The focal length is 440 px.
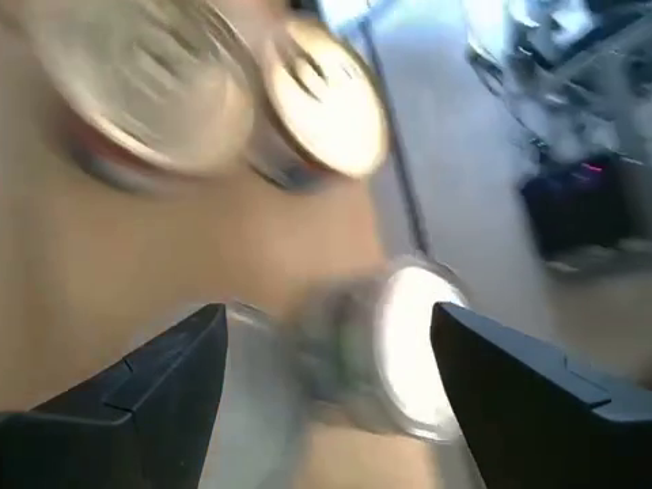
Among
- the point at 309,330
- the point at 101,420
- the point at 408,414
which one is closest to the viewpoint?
the point at 101,420

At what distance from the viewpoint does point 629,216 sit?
227.6cm

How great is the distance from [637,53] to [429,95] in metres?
1.294

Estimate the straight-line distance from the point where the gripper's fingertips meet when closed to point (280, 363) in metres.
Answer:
0.089

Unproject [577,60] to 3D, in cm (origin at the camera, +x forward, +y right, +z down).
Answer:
(277.3, 153.0, -112.3)

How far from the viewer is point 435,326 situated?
0.347ft

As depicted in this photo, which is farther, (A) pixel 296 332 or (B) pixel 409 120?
(B) pixel 409 120

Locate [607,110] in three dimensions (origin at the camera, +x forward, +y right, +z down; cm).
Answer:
(254.7, 156.4, -74.6)

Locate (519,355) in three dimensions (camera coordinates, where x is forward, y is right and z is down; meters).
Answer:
(0.077, 0.033, 0.019)

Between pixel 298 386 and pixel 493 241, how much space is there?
2284 mm

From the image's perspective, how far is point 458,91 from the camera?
2.429 metres

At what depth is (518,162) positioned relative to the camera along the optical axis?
2718mm

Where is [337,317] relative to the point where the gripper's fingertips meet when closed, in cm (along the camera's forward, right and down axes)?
(9.9, 0.2, 1.6)

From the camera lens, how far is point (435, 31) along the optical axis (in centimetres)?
243.9

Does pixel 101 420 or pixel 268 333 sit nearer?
pixel 101 420

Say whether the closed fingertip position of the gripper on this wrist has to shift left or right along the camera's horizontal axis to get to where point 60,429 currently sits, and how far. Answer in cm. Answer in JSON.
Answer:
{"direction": "left", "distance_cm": 2.9}

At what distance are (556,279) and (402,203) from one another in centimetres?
138.0

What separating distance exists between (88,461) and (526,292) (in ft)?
8.564

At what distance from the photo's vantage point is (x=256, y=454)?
0.172m

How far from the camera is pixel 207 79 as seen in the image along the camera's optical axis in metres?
0.183

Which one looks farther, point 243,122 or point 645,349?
point 645,349

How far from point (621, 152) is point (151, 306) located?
9.170 ft

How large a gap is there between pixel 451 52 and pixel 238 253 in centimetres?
262.1

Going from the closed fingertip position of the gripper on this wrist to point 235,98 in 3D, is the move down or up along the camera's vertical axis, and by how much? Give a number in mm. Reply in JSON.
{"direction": "up", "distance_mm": 83}

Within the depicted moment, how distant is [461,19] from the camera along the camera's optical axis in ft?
8.834

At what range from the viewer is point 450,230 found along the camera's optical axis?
6.764ft

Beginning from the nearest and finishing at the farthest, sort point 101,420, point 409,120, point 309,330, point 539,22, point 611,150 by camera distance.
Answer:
1. point 101,420
2. point 309,330
3. point 409,120
4. point 611,150
5. point 539,22
